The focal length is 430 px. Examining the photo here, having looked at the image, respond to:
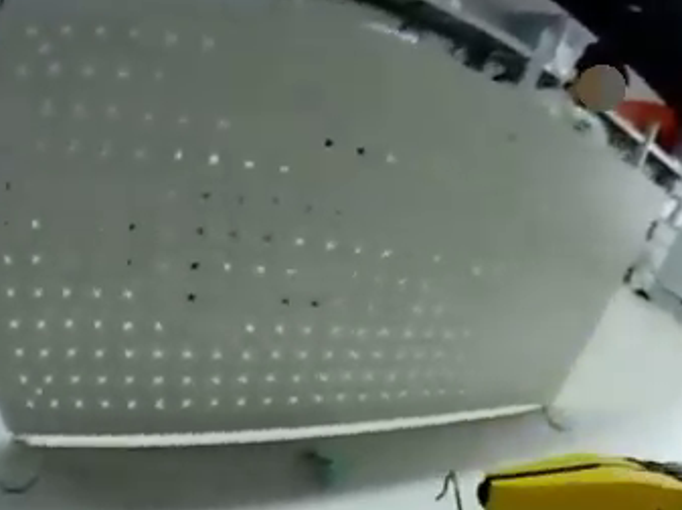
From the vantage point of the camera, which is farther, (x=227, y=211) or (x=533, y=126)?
(x=533, y=126)

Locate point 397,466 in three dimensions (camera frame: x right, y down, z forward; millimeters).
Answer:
(52, 215, 400)

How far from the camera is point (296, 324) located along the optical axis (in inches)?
14.28

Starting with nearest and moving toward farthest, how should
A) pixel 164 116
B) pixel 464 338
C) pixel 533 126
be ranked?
pixel 164 116, pixel 533 126, pixel 464 338

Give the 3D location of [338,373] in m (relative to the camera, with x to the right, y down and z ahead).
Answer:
(-0.004, 0.111, 0.400)

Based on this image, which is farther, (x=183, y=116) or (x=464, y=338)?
(x=464, y=338)

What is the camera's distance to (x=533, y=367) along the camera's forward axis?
513mm

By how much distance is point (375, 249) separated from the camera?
14.11 inches

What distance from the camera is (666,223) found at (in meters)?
3.612

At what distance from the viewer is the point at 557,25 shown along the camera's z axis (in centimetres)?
240.3

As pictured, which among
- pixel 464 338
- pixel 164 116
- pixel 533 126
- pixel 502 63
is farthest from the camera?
pixel 502 63

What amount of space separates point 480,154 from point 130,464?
0.410m

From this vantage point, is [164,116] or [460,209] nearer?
[164,116]

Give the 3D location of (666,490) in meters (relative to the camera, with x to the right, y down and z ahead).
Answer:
(0.064, 0.046, 0.058)

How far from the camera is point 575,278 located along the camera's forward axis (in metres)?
0.466

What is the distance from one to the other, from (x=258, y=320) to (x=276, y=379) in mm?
65

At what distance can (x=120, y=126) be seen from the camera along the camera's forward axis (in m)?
0.252

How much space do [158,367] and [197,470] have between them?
0.330 ft

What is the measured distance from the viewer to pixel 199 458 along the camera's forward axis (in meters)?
0.355

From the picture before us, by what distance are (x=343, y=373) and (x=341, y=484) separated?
0.107 m

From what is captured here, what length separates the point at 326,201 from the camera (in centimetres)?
32.7

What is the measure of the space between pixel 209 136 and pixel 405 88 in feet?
0.469

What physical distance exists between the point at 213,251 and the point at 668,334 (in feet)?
5.256
